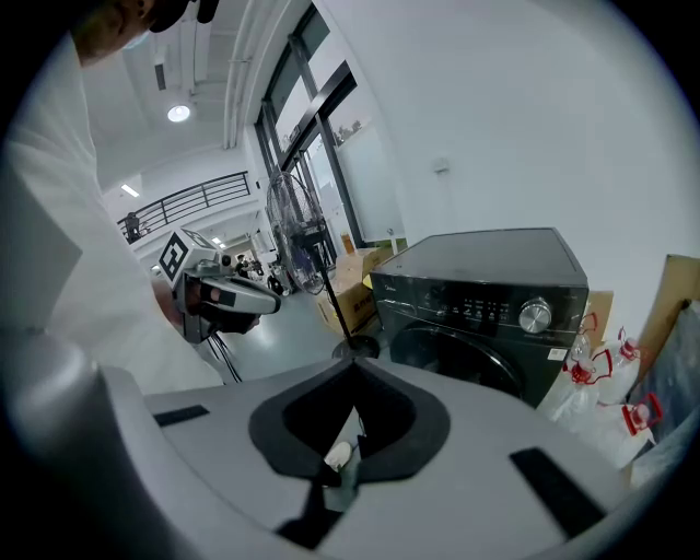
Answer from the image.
[INFO] the spot at pixel (254, 195) vs the spot at pixel (242, 244) farther: the spot at pixel (242, 244)
[INFO] camera-to-spot at pixel (220, 231) distance: 4.4 meters
[INFO] more distant of the spot at pixel (284, 164) / the spot at pixel (251, 374): the spot at pixel (284, 164)
[INFO] the spot at pixel (213, 357) depth from viewpoint: 1.9 meters
[INFO] spatial distance the spot at pixel (284, 164) to the spot at pixel (251, 374): 3.5 meters
